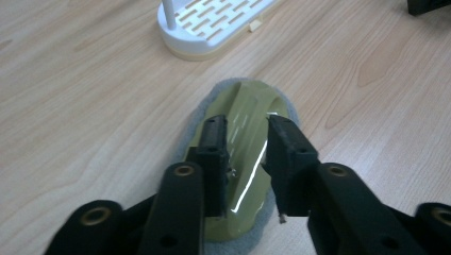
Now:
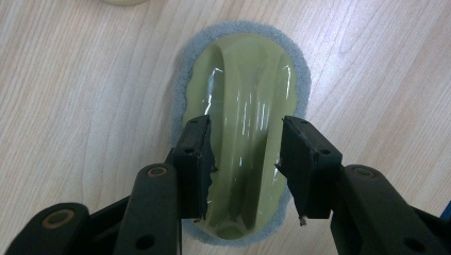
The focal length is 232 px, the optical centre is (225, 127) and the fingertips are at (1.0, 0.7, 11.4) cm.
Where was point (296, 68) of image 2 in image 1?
[289, 112]
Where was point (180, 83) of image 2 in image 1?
[204, 103]
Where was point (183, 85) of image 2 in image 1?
[206, 105]
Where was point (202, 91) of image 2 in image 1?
[217, 110]
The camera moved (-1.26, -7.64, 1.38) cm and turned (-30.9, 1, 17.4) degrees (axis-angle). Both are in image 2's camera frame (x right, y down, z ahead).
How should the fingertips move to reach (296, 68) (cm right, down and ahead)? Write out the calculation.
Same point in image 1: (289, 112)
Lens distortion: small
With the camera's turn undone = (289, 112) rotated by (30.9, -1, -17.4) degrees = (268, -55)
Shift in y = -55 - 68 = -123 px
Pixels from centre = -55 - 127 = -182 px
Depth = (focal length × move down - pixels from centre × move ahead) / shift = (232 × (-7.64) - (-182) × 1.38) / (-123) = (-1772.48 - (-251.16)) / (-123) = -1521.32 / (-123) = 12.4 cm
Right of the camera = (x - centre x) × depth / focal length = (296 - 225) × 12.4 / 232 = 3.8 cm
Down from the camera = (y - centre y) × depth / focal length = (68 - 127) × 12.4 / 232 = -3.2 cm
From the fingertips = (right, down, depth) - fingertips = (3.8, -3.2, 12.4) - (1.0, 0.7, 11.4) = (2.8, -3.9, 1.0) cm
Is that point where the fingertips would close? no
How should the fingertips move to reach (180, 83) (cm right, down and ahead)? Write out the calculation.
Same point in image 1: (204, 103)
Lens distortion: small
With the camera's turn undone = (204, 103) rotated by (30.9, -1, -17.4) degrees = (165, -33)
Shift in y = -33 - 83 = -116 px
Pixels from centre = -33 - 127 = -160 px
Depth = (focal length × move down - pixels from centre × move ahead) / shift = (232 × (-7.64) - (-160) × 1.38) / (-116) = (-1772.48 - (-220.8)) / (-116) = -1551.68 / (-116) = 13.4 cm
Right of the camera = (x - centre x) × depth / focal length = (180 - 225) × 13.4 / 232 = -2.6 cm
Down from the camera = (y - centre y) × depth / focal length = (83 - 127) × 13.4 / 232 = -2.5 cm
From the fingertips = (right, down, depth) - fingertips = (-2.6, -2.5, 13.4) - (1.0, 0.7, 11.4) = (-3.6, -3.2, 2.0) cm
Is that point where the fingertips would close? no
